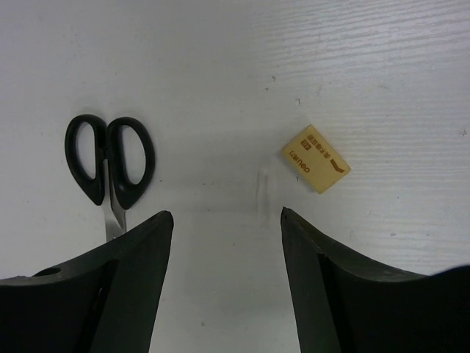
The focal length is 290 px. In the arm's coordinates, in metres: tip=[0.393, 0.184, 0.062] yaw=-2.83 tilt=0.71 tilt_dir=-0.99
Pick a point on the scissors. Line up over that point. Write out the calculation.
Scissors: at (111, 190)
Where the gripper would land: (241, 198)
Gap right in the image ≈ -0.090 m
Gap up in the image ≈ 0.003 m
Image right, in the arm's axes = (cos(yaw), sin(yaw)) = (cos(-2.83), sin(-2.83)) = (-0.952, -0.307)
Image up, in the arm's axes = (-sin(yaw), cos(yaw)) = (0.307, -0.952)
Move = gap right × image right + gap up × image up = -0.090 × (-0.952, -0.307) + 0.003 × (0.307, -0.952) = (0.087, 0.025) m
Target = tip + move = (0.393, 0.184) + (0.087, 0.025) = (0.480, 0.209) m
Length of the move = √(0.087² + 0.025²) = 0.091 m
Lined up to begin with (within 0.02 m)? 0.091 ≥ 0.02, so no
